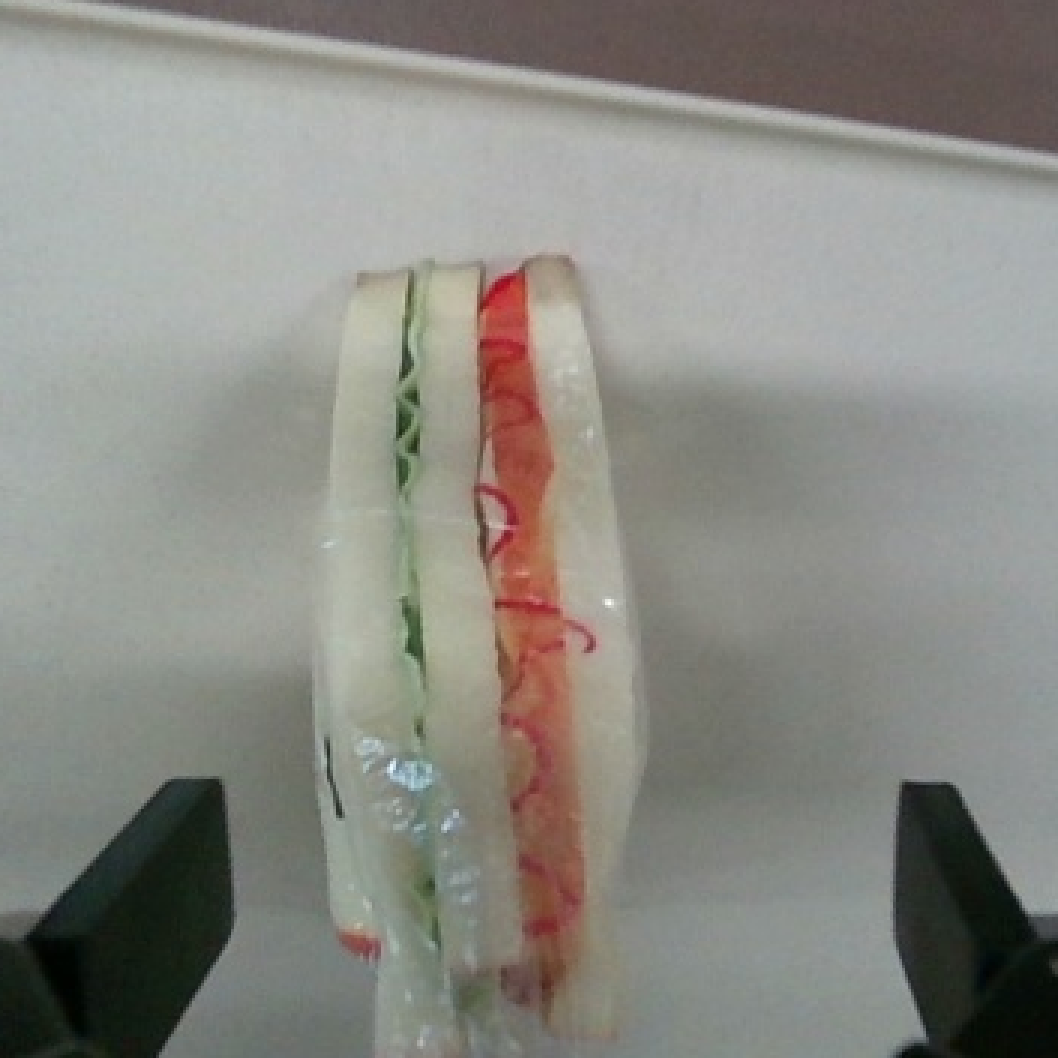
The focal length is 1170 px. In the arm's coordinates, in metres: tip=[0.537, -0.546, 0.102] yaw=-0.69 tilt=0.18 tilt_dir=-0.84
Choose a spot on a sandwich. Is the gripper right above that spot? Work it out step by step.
Sandwich: at (475, 627)
Where the gripper would land: (556, 732)
Error right in the picture ~ -0.012 m
Error up in the picture ~ 0.017 m
Picture right, in the arm's axes = (cos(yaw), sin(yaw)) = (cos(-0.69), sin(-0.69)) = (0.771, -0.637)
Picture up, in the arm's axes = (-sin(yaw), cos(yaw)) = (0.637, 0.771)
Move = error right * picture right + error up * picture up = -0.012 * (0.771, -0.637) + 0.017 * (0.637, 0.771) = (0.002, 0.021) m
Goal = tip + move = (0.537, -0.546) + (0.002, 0.021) = (0.539, -0.525) m
Distance to move = sqrt(0.002**2 + 0.021**2) = 0.021 m
Lined up (within 0.02 m)? 0.021 >= 0.02, so no
